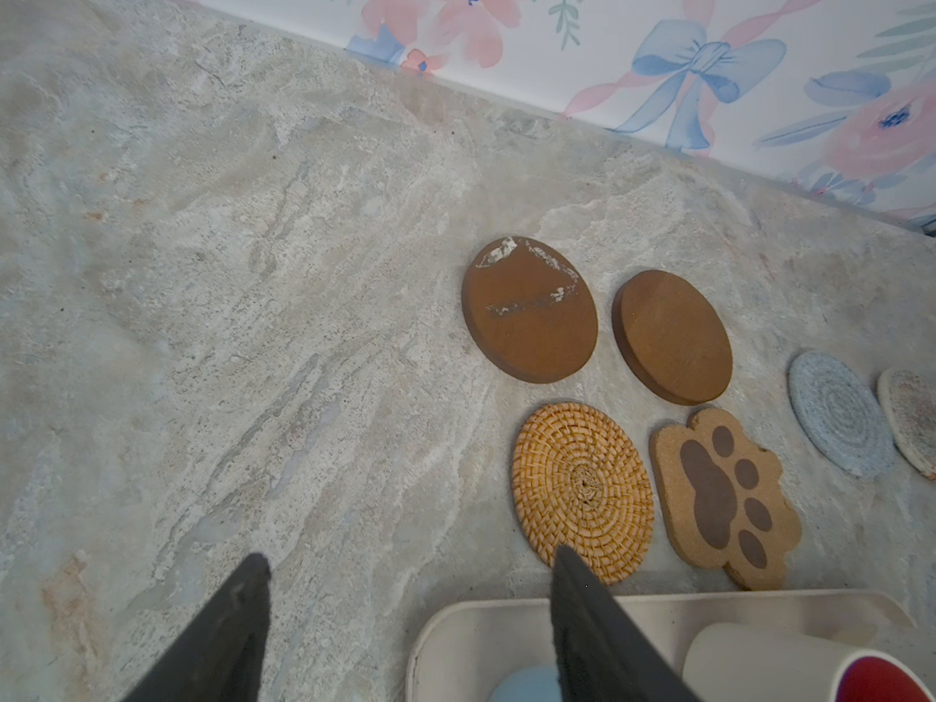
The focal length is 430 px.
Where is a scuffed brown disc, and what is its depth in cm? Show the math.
Pixel: (530, 310)
Edges: (490, 242), (566, 376)
Apparent size = sqrt((566 - 490)^2 + (376 - 242)^2) = 154 px
Physical size: about 10.7 cm
Distance = focal length * physical size / apparent size = 430 * 10.7 / 154 = 29.9 cm
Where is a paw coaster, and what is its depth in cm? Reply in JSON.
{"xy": [731, 519], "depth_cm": 30.9}
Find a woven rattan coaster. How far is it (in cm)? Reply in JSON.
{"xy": [582, 487], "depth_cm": 28.5}
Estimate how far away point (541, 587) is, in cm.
25.8
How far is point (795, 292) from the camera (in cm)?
43.9
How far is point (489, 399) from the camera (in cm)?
29.3
